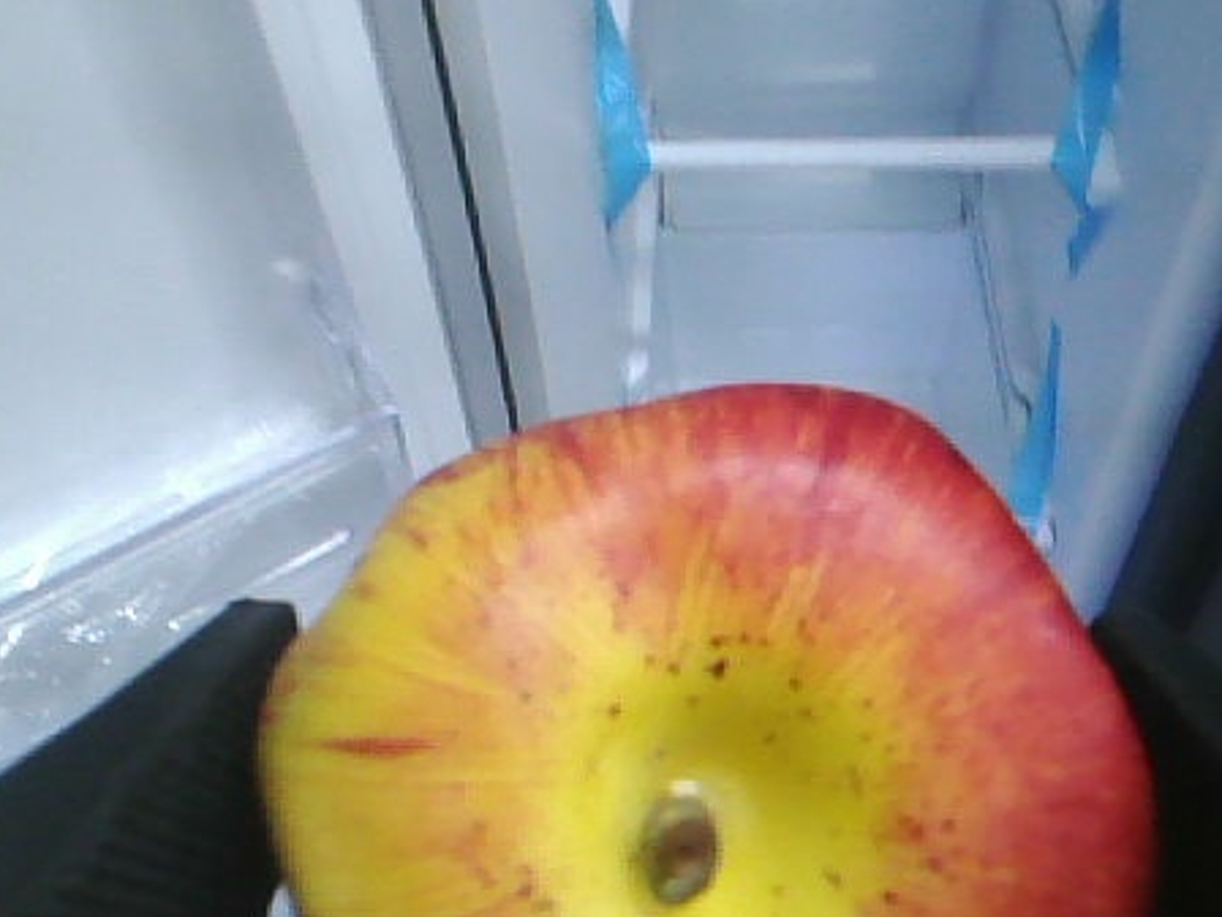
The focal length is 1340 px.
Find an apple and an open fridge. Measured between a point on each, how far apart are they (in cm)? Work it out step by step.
Apple: at (703, 738), depth ~ 9.5 cm
Open fridge: at (836, 4), depth ~ 107.6 cm
Difference across the image ~ 33.9 cm
Depth difference = 107.6 - 9.5 = 98.1 cm
Distance = sqrt(difference across the image**2 + depth difference**2) = sqrt(33.9**2 + 98.1**2) = 103.8 cm
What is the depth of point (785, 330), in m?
1.21
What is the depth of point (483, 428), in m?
0.64
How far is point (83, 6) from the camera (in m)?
0.41
